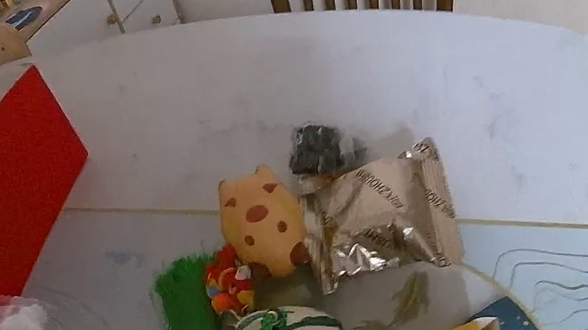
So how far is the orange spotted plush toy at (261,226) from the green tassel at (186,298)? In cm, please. 7.7 centimetres
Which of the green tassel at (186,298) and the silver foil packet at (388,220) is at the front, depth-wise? the silver foil packet
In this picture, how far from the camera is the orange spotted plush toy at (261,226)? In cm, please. 23.2 centimetres
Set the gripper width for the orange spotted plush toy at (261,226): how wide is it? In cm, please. 4.6 centimetres
